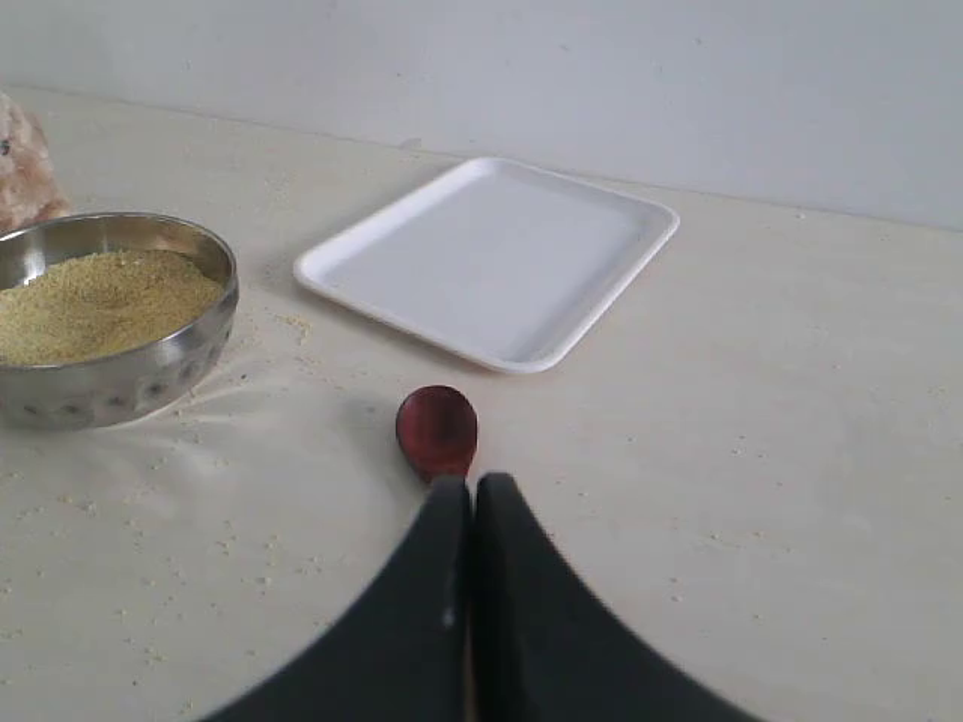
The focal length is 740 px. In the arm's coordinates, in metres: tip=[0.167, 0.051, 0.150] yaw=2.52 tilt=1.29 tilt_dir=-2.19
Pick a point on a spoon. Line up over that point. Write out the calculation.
Spoon: at (437, 433)
Going straight down, the gripper lands: below the image
Gap right in the image ≈ -0.012 m
Gap up in the image ≈ 0.191 m
Image right, in the arm's axes = (cos(yaw), sin(yaw)) = (cos(2.52), sin(2.52)) = (-0.813, 0.582)
Image up, in the arm's axes = (-sin(yaw), cos(yaw)) = (-0.582, -0.813)
Move = gap right × image right + gap up × image up = -0.012 × (-0.813, 0.582) + 0.191 × (-0.582, -0.813) = (-0.101, -0.162) m
Goal = tip + move = (0.167, 0.051) + (-0.101, -0.162) = (0.066, -0.111) m
Length of the move = √((-0.101)² + (-0.162)²) = 0.191 m
Lined up already (within 0.02 m)? 0.191 ≥ 0.02, so no
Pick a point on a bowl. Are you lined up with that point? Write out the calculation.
Bowl: at (122, 384)
Going straight down, the gripper lands: below the image
Gap right in the image ≈ -0.150 m
Gap up in the image ≈ 0.172 m
Image right, in the arm's axes = (cos(yaw), sin(yaw)) = (cos(2.52), sin(2.52)) = (-0.813, 0.582)
Image up, in the arm's axes = (-sin(yaw), cos(yaw)) = (-0.582, -0.813)
Move = gap right × image right + gap up × image up = -0.150 × (-0.813, 0.582) + 0.172 × (-0.582, -0.813) = (0.022, -0.227) m
Goal = tip + move = (0.167, 0.051) + (0.022, -0.227) = (0.189, -0.176) m
Length of the move = √(0.022² + (-0.227)²) = 0.228 m
Lined up (within 0.02 m)? 0.228 ≥ 0.02, so no
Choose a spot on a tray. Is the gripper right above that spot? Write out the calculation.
Tray: at (489, 257)
Going straight down, the gripper lands: below the image
Gap right in the image ≈ 0.017 m
Gap up in the image ≈ 0.386 m
Image right, in the arm's axes = (cos(yaw), sin(yaw)) = (cos(2.52), sin(2.52)) = (-0.813, 0.582)
Image up, in the arm's axes = (-sin(yaw), cos(yaw)) = (-0.582, -0.813)
Move = gap right × image right + gap up × image up = 0.017 × (-0.813, 0.582) + 0.386 × (-0.582, -0.813) = (-0.238, -0.304) m
Goal = tip + move = (0.167, 0.051) + (-0.238, -0.304) = (-0.071, -0.253) m
Length of the move = √((-0.238)² + (-0.304)²) = 0.386 m
Lined up (within 0.02 m)? 0.386 ≥ 0.02, so no
